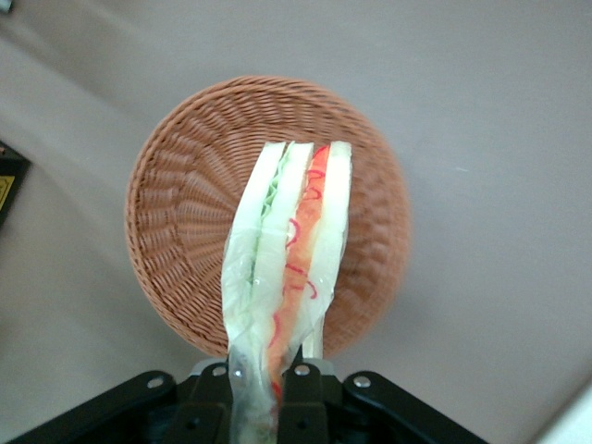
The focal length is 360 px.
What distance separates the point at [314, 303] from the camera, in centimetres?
approximately 13.7 cm

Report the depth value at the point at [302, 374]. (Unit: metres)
approximately 0.114 m

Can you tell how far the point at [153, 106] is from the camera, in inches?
approximately 16.3 in

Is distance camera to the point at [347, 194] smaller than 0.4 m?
yes

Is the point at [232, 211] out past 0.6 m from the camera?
no

